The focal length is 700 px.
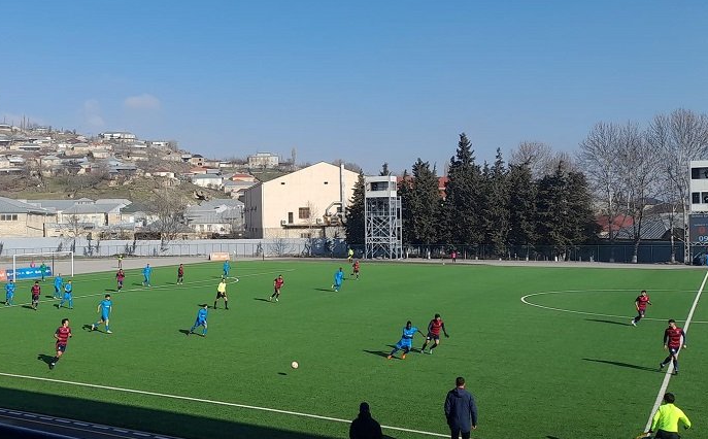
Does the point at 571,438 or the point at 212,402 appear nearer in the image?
the point at 571,438

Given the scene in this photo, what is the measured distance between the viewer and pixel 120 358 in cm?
2454

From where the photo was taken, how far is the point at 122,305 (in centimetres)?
4009

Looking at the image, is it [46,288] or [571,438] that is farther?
[46,288]

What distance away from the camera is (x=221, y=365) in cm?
2298

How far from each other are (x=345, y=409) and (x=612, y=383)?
771 centimetres

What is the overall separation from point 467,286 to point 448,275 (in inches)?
408

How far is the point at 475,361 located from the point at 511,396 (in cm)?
457

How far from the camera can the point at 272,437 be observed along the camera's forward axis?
15243 millimetres

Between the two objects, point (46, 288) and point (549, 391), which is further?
point (46, 288)

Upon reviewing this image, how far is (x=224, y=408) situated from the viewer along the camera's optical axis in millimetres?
17715

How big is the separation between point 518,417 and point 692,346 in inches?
465

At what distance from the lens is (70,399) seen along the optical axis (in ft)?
61.8

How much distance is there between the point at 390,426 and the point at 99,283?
43489mm

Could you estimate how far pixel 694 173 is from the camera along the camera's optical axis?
6950cm

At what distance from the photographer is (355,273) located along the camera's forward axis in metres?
56.2

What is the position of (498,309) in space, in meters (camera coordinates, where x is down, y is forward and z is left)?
(4.62, 35.93, -7.39)

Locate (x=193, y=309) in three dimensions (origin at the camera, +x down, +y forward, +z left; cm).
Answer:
(481, 3766, 857)

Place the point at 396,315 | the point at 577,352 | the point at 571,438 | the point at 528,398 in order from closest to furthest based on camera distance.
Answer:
the point at 571,438 → the point at 528,398 → the point at 577,352 → the point at 396,315

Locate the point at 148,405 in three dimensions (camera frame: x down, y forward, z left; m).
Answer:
(4.76, 18.08, 5.25)

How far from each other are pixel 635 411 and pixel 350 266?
54.3m

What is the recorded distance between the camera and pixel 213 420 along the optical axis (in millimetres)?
16559

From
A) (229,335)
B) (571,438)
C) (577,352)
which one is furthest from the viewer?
(229,335)
